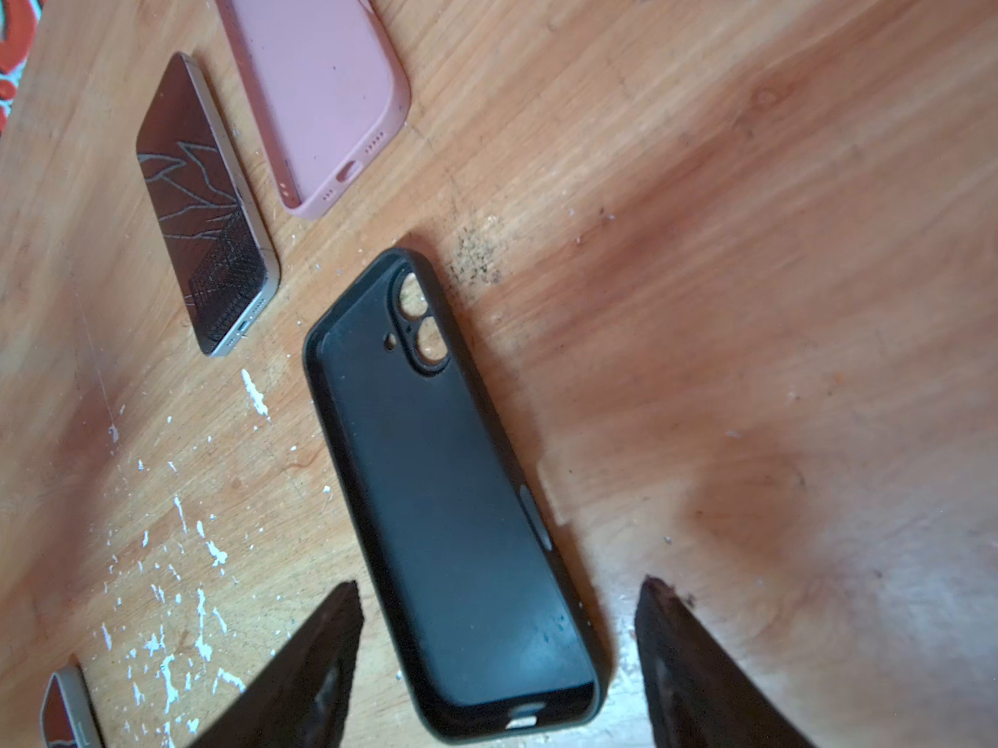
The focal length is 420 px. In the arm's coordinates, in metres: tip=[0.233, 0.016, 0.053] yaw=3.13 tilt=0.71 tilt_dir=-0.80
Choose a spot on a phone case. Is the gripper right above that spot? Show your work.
Phone case: pixel (498, 652)
Where the gripper would land: (557, 544)
Error right in the image ≈ -0.022 m
Error up in the image ≈ -0.037 m
Image right, in the arm's axes = (cos(yaw), sin(yaw)) = (cos(3.13), sin(3.13)) = (-1.000, 0.012)
Image up, in the arm's axes = (-sin(yaw), cos(yaw)) = (-0.012, -1.000)
Move = error right · image right + error up · image up = -0.022 · (-1.000, 0.012) + (-0.037) · (-0.012, -1.000) = (0.022, 0.037) m
Goal = tip + move = (0.233, 0.016) + (0.022, 0.037) = (0.255, 0.053) m
Length of the move = √(0.022² + 0.037²) = 0.043 m
Lined up (within 0.02 m)? 0.043 ≥ 0.02, so no
